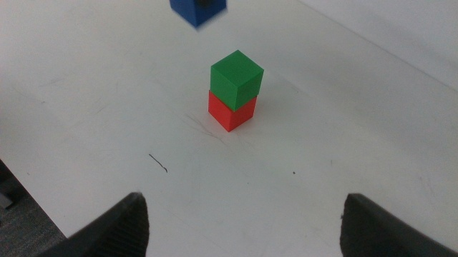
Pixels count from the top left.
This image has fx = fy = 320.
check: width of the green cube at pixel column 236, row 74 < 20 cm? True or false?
true
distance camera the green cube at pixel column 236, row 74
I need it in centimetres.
40.8 cm
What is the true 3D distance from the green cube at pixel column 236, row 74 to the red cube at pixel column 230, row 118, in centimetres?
7.3 cm
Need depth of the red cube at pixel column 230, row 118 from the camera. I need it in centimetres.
45.7 cm
